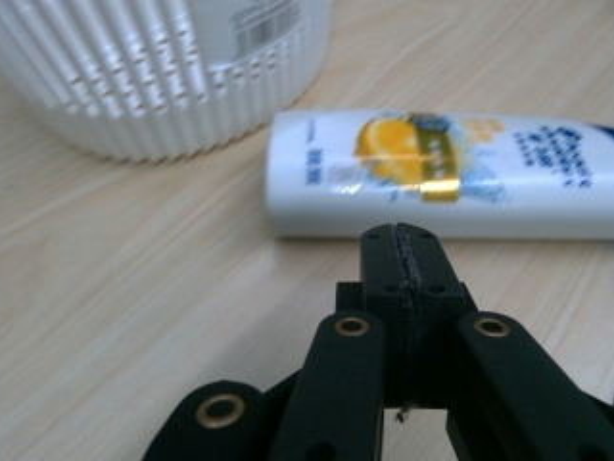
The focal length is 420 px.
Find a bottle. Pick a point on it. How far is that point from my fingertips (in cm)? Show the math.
Where the fingertips would meet: at (394, 258), depth ≈ 11.4 cm
Bottle: at (467, 175), depth ≈ 15.4 cm
Forward = object depth - fingertip depth = 15.4 - 11.4 = 4.0 cm
Right of the fingertips ≈ 3.0 cm
Down from the fingertips ≈ -2.8 cm
Distance = √(forward² + right² + down²) = √(4.0² + 3.0² + (-2.8)²) = 5.7 cm
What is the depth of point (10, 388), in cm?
13.4
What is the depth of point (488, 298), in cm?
16.6
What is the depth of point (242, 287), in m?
0.159
